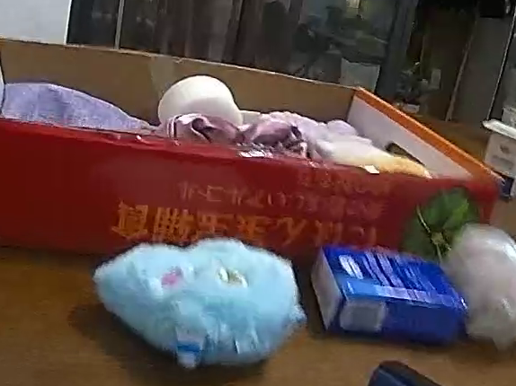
> With the blue tissue pack as the reference, is the red cardboard box at (75, 187) down or up on screen?
A: down
B: up
B
> Relative position in the image: is the light blue plush toy right or left of the blue tissue pack?
A: right
B: left
B
> Given that the red cardboard box at (75, 187) won't move, must the light blue plush toy go left or right to reach it?
A: right
B: left
B
> Vertically in the image, from the light blue plush toy to the red cardboard box at (75, 187): up or down?
A: up
B: down
A
